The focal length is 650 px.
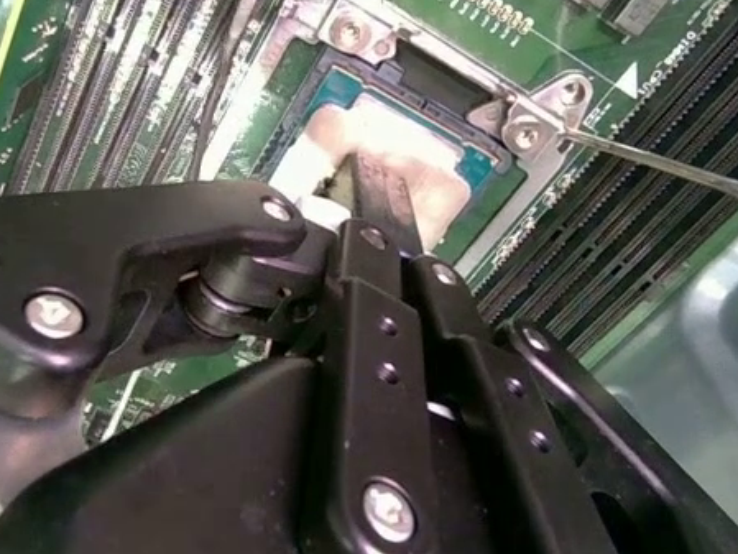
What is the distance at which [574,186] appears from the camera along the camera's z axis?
6.51 inches

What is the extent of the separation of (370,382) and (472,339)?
0.03 metres

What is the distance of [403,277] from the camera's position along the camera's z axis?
13.0 centimetres

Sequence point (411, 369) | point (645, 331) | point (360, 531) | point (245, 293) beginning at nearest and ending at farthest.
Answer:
1. point (360, 531)
2. point (411, 369)
3. point (245, 293)
4. point (645, 331)

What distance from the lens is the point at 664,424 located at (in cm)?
17.4

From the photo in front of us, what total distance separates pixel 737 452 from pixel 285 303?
0.11 meters

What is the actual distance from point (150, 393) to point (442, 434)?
13.6cm

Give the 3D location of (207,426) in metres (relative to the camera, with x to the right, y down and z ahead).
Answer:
(-0.018, 0.017, 0.072)

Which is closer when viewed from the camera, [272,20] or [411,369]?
[411,369]

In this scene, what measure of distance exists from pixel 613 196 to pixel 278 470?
0.13 m

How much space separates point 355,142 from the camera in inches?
5.82

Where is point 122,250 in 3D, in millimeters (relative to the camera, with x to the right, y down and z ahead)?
(-33, -4, 85)

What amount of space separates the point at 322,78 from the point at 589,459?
9.2 centimetres

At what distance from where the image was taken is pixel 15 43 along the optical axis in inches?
4.27

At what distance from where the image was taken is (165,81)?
14.3cm

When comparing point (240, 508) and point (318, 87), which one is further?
point (318, 87)

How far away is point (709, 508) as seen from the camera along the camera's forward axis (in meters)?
0.10

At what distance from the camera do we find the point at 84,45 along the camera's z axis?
136 mm

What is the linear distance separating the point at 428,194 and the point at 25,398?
4.25 inches

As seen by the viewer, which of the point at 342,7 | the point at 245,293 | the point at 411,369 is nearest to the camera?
the point at 411,369

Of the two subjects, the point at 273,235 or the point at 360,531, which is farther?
the point at 273,235

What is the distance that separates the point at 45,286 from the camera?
72 millimetres

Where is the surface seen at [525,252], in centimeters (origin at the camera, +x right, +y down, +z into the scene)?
(4.1, -0.7, 17.5)
